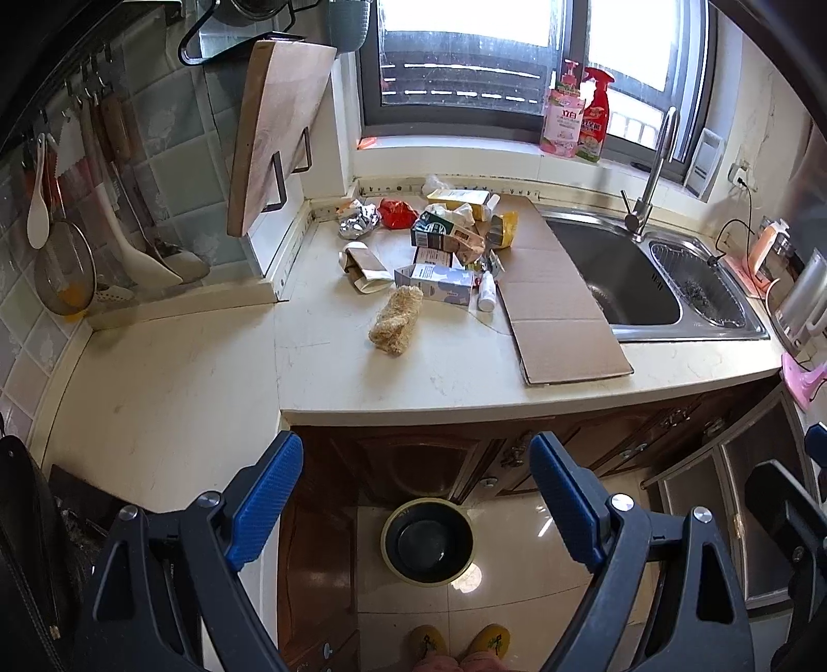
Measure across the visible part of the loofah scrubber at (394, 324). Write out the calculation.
True size ~ 8.7 cm
Endpoints: (383, 351), (411, 285)
Apparent size = sqrt((411 - 383)**2 + (351 - 285)**2) = 72 px
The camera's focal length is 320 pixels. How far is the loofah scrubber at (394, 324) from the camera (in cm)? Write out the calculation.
Distance = focal length * true size / apparent size = 320 * 8.7 / 72 = 38.7 cm
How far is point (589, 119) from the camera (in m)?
0.547
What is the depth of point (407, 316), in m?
0.370
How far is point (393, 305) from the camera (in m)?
0.384
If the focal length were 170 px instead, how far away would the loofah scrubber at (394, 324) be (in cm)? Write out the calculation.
Distance = focal length * true size / apparent size = 170 * 8.7 / 72 = 20.5 cm
